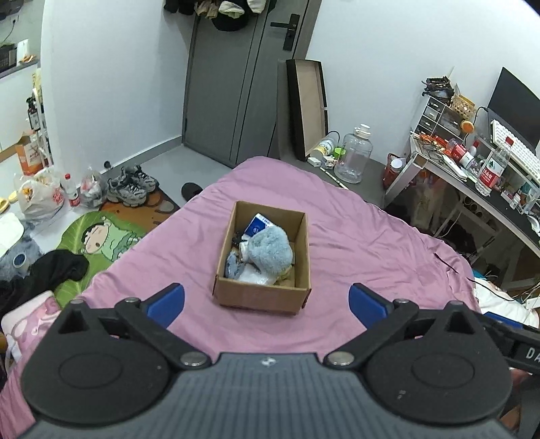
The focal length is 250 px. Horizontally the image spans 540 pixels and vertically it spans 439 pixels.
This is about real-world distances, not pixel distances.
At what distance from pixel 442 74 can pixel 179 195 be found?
146.9cm

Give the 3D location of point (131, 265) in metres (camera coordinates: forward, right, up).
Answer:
(0.449, -0.274, -0.082)

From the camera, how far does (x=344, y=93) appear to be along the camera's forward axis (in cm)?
105.4

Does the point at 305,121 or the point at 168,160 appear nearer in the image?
the point at 305,121

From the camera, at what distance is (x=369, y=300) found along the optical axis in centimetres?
10.9

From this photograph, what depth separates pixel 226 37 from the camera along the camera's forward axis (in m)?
1.145

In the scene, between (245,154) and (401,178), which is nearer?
(401,178)

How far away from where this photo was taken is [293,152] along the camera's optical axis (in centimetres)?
99.1

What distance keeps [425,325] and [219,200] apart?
1.972 feet

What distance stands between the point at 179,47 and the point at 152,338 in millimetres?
1674

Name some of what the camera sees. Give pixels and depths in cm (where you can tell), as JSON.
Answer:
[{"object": "pink bedspread", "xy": [372, 257], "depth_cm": 59.7}, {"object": "blue-and-white packet", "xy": [259, 227]}, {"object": "cardboard box", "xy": [262, 298], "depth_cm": 40.6}, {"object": "fluffy blue toy", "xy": [269, 252], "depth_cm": 43.5}]

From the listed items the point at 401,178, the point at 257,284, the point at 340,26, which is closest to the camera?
the point at 257,284

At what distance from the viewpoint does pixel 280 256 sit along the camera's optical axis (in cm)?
43.8

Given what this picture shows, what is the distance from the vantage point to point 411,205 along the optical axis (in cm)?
103.9

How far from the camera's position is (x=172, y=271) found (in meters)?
0.465

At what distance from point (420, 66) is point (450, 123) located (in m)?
0.297

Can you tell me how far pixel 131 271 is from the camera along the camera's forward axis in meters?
0.440

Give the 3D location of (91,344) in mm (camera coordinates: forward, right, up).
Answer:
(55, -52, -35)
